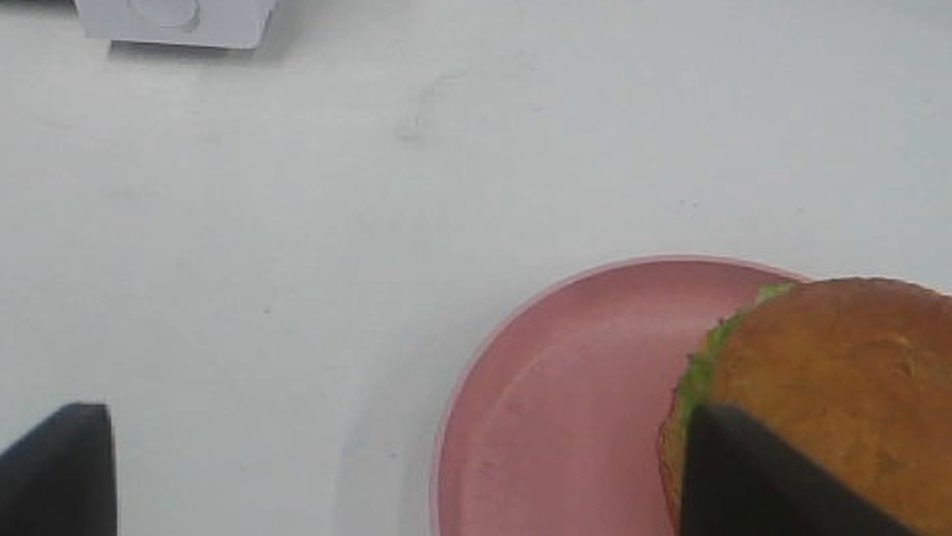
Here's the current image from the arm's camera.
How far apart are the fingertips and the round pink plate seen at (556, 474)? roughly 10.7 inches
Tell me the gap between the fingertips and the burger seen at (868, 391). roughly 8.9 inches
